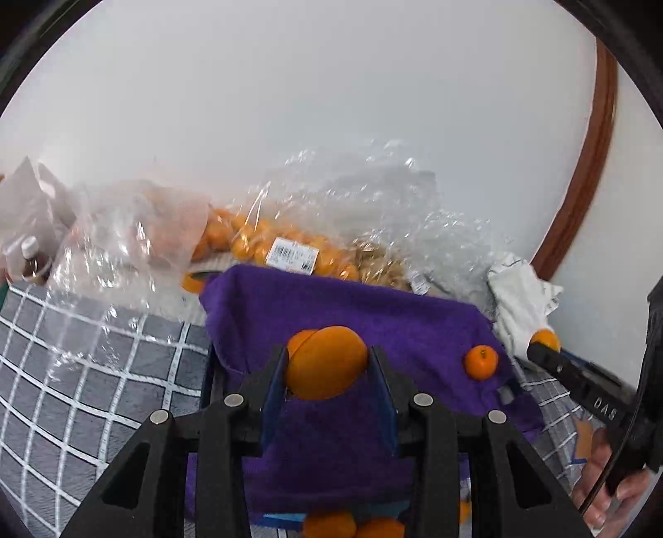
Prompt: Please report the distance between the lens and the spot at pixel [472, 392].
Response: 9 in.

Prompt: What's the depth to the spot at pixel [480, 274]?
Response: 16 in.

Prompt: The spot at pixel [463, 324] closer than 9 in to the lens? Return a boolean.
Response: False

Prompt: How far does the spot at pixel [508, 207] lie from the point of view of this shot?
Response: 17 in.

